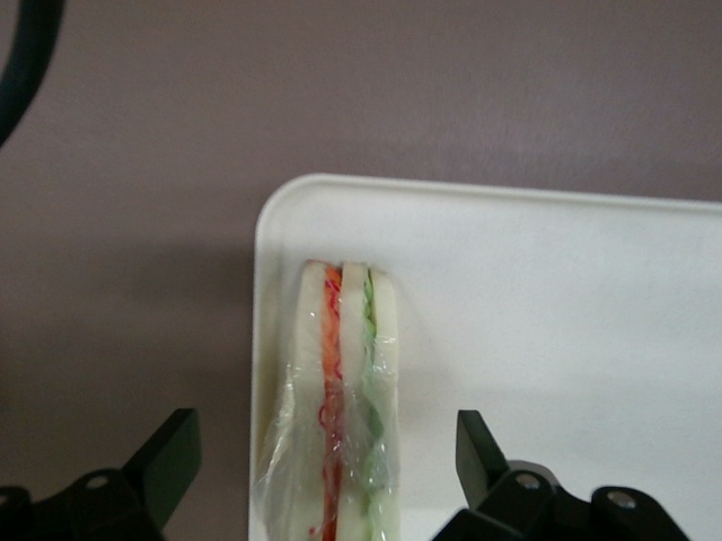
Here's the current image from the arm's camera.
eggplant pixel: No eggplant in this image.
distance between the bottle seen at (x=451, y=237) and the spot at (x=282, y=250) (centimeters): Not in frame.
the spot at (x=229, y=55) camera range (centimeters): 22.4
estimated depth of the spot at (x=410, y=322) (centimeters): 24.2
sandwich (x, y): (x=344, y=396)
cream tray in view: True.
